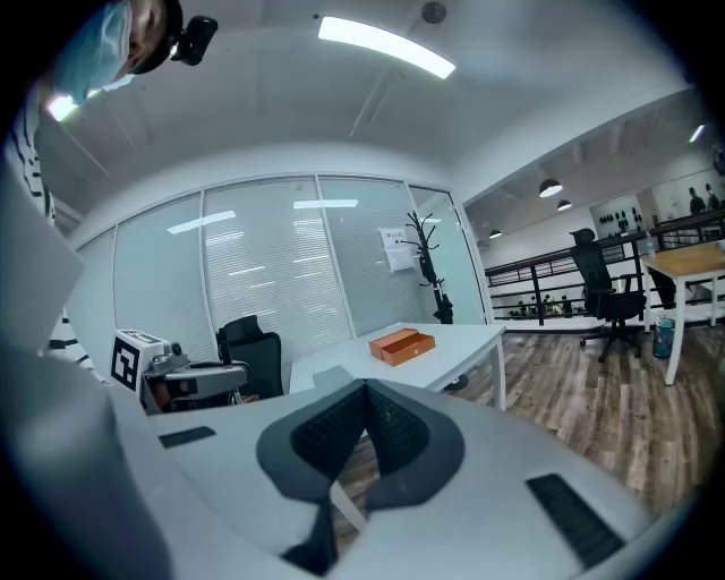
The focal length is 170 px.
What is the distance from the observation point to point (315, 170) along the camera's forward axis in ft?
5.029

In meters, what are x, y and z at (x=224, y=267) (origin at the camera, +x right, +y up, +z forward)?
(-1.109, 0.204, 1.125)

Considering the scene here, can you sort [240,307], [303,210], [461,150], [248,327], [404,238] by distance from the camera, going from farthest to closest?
[461,150] > [404,238] > [303,210] > [240,307] > [248,327]

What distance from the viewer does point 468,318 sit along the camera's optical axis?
216.3 cm

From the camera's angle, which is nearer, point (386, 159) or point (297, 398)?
point (297, 398)

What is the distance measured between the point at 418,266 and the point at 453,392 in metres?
1.326

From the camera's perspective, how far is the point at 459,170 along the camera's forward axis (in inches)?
85.96

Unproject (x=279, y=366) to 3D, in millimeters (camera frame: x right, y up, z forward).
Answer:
(-553, -470, 988)

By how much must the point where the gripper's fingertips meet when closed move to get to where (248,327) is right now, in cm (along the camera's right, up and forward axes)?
(-75.6, -17.2, 87.9)

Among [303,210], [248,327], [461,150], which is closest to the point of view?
[248,327]

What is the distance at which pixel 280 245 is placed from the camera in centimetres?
131.6

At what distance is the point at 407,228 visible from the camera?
1838mm

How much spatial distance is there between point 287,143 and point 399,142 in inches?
64.77

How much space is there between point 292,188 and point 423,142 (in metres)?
2.478

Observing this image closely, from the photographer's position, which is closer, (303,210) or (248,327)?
(248,327)

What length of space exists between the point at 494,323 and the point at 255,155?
381.3cm

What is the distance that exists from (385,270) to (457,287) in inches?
44.90

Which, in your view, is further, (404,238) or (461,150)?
(461,150)

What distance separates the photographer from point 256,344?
0.996 m

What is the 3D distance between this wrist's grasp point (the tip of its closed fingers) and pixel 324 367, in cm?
90.0

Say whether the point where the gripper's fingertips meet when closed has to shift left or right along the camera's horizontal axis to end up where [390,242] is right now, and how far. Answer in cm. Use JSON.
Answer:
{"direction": "right", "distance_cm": 26.8}

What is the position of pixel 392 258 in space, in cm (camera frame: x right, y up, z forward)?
(27.9, 35.4, 170.5)

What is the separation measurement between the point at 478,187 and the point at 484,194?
0.149m

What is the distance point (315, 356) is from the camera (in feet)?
3.848

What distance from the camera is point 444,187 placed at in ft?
7.396

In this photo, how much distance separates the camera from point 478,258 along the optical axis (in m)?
2.324

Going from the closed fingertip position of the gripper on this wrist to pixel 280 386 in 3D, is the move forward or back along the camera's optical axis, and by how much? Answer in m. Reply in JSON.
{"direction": "forward", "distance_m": 0.844}
